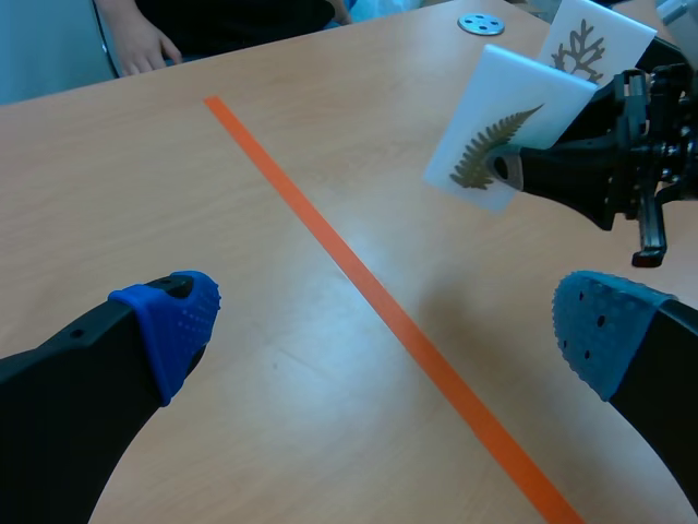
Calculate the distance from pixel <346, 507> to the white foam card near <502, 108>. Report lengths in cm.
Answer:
The distance is about 26.3 centimetres.
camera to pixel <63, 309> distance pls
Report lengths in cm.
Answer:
Roughly 33.6 centimetres from the viewpoint.
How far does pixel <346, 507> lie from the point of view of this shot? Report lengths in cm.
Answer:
Its depth is about 26.5 centimetres.
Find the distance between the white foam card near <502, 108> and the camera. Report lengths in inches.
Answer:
About 10.2 inches from the camera.
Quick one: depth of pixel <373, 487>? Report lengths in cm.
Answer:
Close to 27.3 centimetres.
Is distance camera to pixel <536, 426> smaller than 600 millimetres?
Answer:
yes
